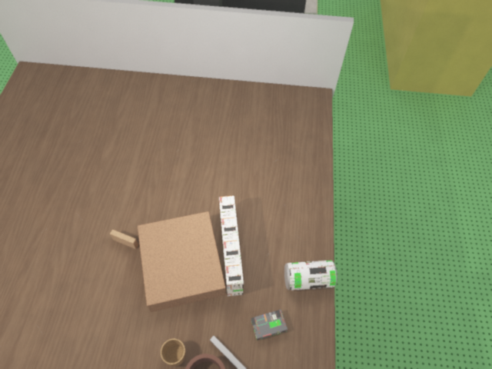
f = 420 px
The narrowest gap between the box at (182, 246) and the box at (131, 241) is 1.0 cm.
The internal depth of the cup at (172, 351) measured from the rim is 4.4 cm.
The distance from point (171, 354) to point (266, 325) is 23.0 cm.
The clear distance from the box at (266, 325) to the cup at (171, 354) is 16.6 cm.
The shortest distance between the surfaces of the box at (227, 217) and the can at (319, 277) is 11.0 cm.
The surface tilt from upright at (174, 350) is 90 degrees.
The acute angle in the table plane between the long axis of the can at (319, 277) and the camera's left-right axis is 4 degrees.
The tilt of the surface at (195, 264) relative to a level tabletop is 0 degrees.
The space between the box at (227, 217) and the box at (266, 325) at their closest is 6.6 cm.
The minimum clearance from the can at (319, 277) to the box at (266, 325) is 5.1 cm.
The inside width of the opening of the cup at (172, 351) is 5.0 cm.
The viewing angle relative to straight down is 32 degrees.
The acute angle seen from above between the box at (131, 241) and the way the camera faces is 70 degrees.
